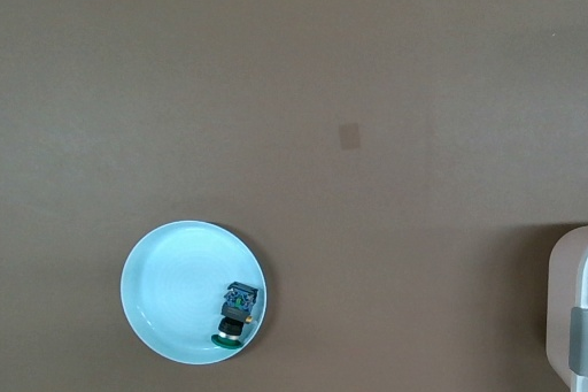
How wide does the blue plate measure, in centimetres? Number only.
18.3
